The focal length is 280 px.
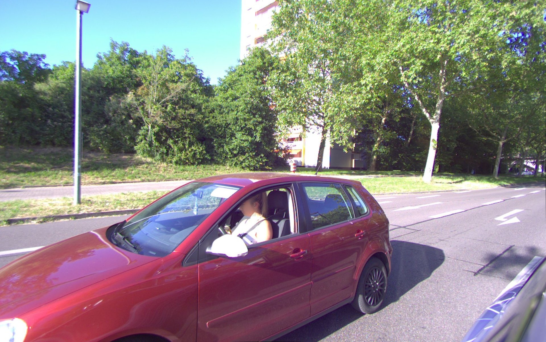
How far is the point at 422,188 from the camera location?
18.7 metres

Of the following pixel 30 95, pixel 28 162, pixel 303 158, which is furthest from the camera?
pixel 303 158

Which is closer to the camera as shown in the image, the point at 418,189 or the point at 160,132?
the point at 418,189

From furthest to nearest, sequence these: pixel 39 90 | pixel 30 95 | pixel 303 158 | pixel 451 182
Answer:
pixel 303 158 > pixel 451 182 > pixel 39 90 > pixel 30 95

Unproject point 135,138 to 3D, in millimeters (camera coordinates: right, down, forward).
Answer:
(-9211, -1973, 19476)

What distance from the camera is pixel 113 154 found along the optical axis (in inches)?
733

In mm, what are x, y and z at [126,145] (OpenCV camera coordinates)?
(-9744, -1466, 19328)

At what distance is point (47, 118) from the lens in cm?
1780

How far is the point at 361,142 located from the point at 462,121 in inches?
569

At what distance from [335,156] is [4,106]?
3952 cm

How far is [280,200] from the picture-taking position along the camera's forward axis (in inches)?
157

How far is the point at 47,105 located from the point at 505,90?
33755mm

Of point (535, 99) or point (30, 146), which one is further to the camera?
point (535, 99)

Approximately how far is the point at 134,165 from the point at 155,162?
1365 millimetres

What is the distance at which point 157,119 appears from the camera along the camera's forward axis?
19095mm

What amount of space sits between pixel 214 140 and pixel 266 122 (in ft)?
15.5

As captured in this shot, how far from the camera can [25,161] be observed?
15507mm

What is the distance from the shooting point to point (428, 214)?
970 centimetres

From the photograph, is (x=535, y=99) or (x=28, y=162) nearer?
(x=28, y=162)

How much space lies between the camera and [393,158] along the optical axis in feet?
126

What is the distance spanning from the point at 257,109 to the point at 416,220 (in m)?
16.9

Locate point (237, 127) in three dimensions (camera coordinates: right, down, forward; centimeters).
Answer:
(-253, -306, 2214)

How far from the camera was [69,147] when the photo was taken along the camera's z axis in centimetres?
1804
